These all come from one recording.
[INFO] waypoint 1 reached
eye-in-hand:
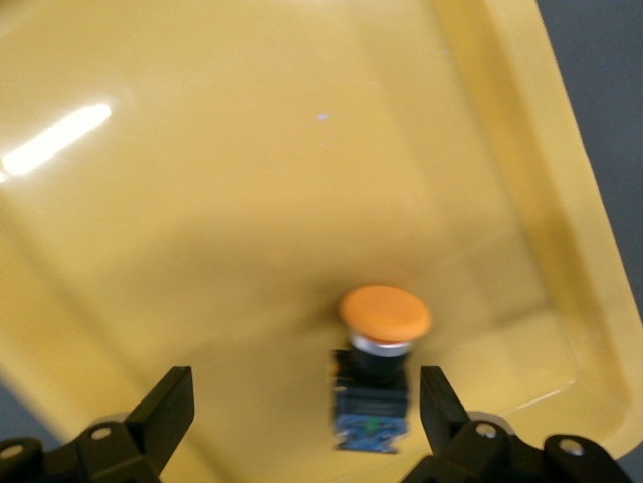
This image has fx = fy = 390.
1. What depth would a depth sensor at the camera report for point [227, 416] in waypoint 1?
0.218 m.
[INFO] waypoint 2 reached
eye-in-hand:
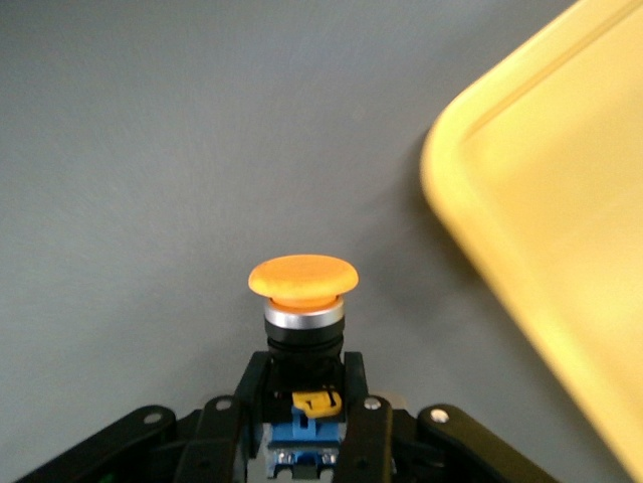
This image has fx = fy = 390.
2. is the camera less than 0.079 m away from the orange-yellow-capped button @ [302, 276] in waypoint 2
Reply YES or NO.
NO.
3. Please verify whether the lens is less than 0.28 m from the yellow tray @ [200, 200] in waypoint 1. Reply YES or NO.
YES.
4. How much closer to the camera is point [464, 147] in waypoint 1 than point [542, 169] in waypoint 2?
0.044 m.
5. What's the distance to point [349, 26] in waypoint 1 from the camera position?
0.154 m.
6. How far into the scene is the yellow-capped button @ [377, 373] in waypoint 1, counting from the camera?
0.171 m.
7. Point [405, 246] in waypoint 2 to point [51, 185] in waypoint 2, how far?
0.209 m.
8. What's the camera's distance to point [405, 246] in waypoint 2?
0.229 m.
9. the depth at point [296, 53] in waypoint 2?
0.202 m.
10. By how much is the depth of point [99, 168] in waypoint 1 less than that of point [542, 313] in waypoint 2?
0.033 m.
